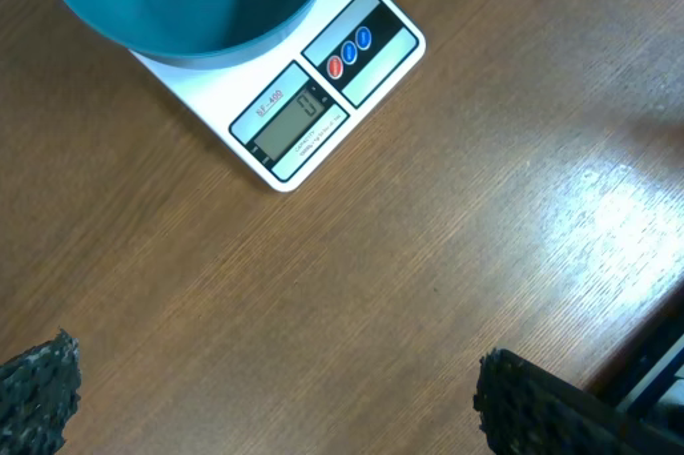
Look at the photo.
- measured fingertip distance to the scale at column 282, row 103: 233 millimeters
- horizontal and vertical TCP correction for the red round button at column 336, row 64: right by 35 millimeters / up by 35 millimeters
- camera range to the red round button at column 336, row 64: 301 millimeters
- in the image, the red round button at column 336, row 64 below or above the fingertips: above
